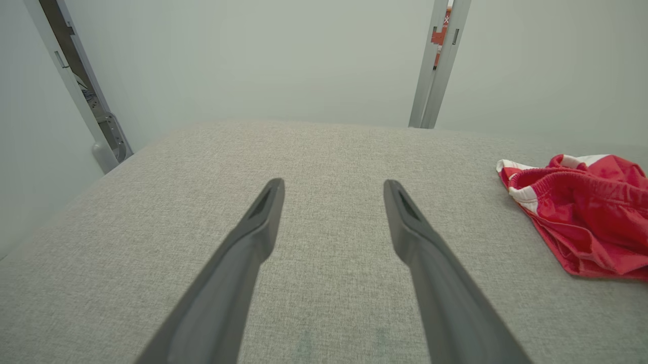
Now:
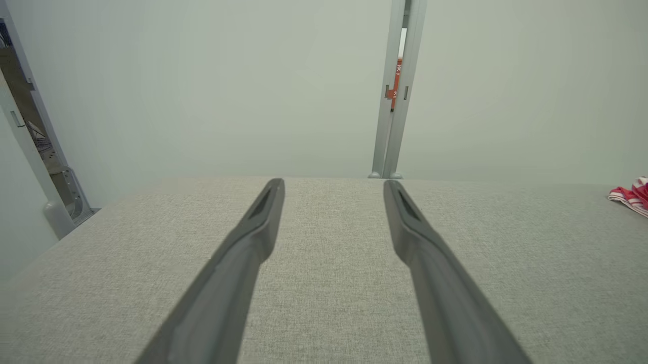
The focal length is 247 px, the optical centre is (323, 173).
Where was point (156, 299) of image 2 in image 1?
[206, 219]
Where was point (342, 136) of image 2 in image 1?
[380, 84]
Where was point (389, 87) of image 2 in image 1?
[436, 29]
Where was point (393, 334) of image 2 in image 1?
hidden
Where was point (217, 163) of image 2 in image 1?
[250, 111]
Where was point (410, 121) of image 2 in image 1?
[457, 68]
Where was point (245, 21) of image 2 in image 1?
out of view
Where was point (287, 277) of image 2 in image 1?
[331, 206]
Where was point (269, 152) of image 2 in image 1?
[302, 101]
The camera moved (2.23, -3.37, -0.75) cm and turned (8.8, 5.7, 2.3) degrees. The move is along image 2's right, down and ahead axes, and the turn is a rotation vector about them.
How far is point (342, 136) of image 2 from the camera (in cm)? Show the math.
In image 1: (380, 84)
Lens distortion: small
Without the rotation = (380, 84) rotated by (-8.8, -5.7, -2.3) degrees = (350, 124)
Disparity in y = 124 - 136 = -12 px
Pixels from centre = 124 - 173 = -49 px
Depth = (focal length · move down - pixels from centre · move ahead) / disparity = (247 · (-3.37) - (-49) · (-0.75)) / (-12) = (-832.39 - 36.75) / (-12) = -869.14 / (-12) = 72.4 cm
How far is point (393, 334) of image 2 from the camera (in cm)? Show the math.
In image 1: hidden, so can't triangulate
Depth ≈ 20.2 cm
